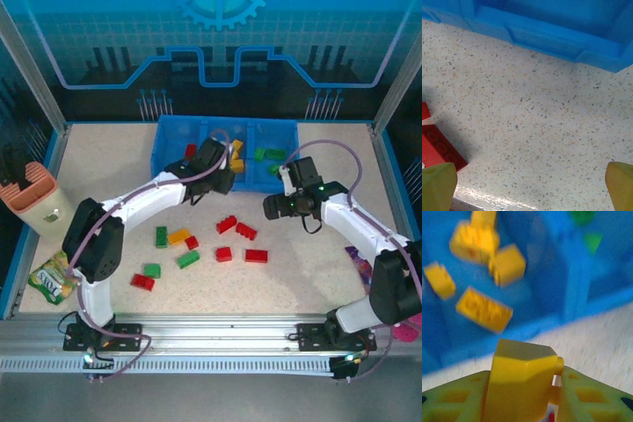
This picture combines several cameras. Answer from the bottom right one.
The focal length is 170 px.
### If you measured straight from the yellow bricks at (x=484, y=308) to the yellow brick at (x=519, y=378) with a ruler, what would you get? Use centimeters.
About 15.6 cm.

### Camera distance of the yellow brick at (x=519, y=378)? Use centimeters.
About 6.9 cm.

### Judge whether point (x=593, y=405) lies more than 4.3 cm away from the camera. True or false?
True.

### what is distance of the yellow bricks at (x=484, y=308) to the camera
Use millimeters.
About 213 mm.

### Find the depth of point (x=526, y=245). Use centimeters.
About 20.6 cm.

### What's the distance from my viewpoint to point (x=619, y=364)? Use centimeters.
About 23.8 cm.

